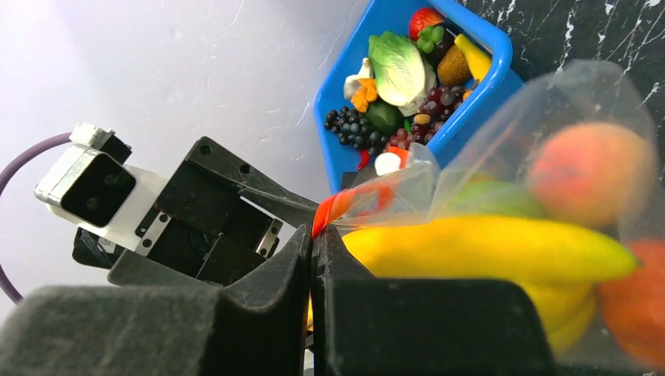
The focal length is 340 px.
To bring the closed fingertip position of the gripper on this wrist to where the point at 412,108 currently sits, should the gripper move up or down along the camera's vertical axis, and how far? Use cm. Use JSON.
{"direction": "up", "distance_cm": 14.6}

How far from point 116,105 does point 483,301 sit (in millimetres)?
698

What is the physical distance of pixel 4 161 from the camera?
1.809 feet

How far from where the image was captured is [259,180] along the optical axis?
0.240 m

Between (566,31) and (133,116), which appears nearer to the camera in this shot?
(566,31)

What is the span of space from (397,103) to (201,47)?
1.227 ft

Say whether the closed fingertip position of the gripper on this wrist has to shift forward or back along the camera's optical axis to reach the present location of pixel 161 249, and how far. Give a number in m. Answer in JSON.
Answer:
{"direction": "forward", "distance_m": 0.087}

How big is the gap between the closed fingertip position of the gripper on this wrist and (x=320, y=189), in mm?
625

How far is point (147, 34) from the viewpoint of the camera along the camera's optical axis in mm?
583

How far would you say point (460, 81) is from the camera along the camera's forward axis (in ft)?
1.649

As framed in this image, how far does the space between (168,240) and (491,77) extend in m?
0.311

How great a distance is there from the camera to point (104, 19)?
555 millimetres

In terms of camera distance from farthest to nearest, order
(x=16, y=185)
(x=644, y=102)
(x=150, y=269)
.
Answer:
(x=16, y=185) → (x=644, y=102) → (x=150, y=269)

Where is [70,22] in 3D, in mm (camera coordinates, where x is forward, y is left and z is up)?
(540, 422, 272)

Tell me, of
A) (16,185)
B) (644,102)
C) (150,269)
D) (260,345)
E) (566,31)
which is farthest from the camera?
(16,185)

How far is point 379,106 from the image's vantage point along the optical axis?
1.909 ft

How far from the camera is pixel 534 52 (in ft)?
1.410

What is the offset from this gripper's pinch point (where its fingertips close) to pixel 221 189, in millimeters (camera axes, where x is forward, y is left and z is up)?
(105, 75, 19)

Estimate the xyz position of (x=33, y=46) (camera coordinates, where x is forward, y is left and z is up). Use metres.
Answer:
(0.530, 0.471, 0.228)

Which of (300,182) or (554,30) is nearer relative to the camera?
(554,30)

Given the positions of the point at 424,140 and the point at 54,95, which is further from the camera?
the point at 54,95

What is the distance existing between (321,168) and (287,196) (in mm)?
536

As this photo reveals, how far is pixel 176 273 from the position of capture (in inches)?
8.50

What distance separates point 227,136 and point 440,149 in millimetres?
452

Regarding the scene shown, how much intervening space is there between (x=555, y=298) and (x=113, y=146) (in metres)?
0.292

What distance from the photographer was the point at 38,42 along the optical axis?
0.531 meters

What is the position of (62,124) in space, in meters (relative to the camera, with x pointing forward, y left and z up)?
(0.567, 0.456, 0.112)
